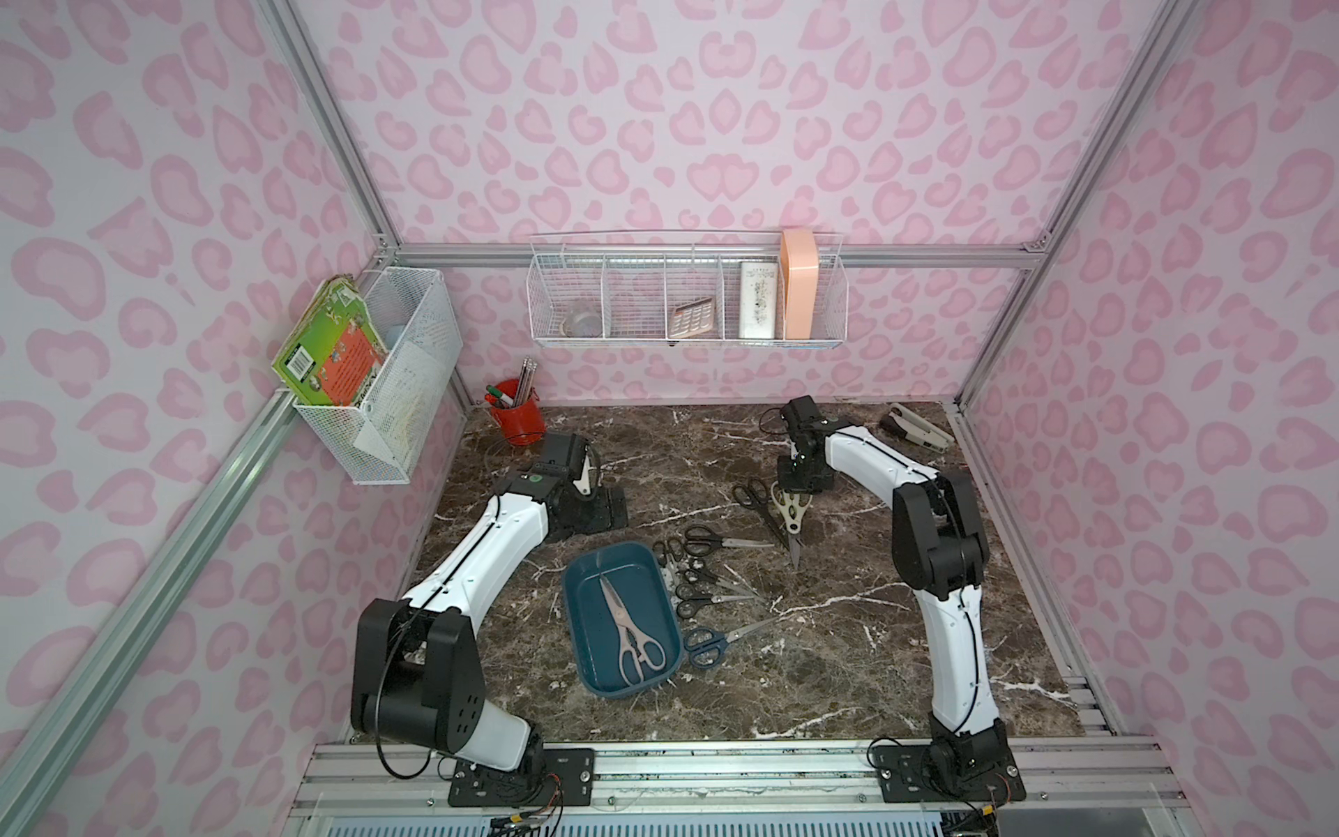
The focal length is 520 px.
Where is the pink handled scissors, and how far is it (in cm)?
(639, 652), 85.4 cm
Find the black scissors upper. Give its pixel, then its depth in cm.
(755, 494), 106.1 cm
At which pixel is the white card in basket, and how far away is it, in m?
(759, 278), 0.933 m
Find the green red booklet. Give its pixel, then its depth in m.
(333, 352), 0.733 m
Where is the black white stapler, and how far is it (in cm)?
(907, 423), 116.0 cm
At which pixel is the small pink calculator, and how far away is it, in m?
(695, 317), 0.964 m
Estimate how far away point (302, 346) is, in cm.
67.4
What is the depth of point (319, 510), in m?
0.797
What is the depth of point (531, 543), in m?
0.591
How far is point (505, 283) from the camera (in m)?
1.038
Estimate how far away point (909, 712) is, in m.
0.807
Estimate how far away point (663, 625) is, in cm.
88.9
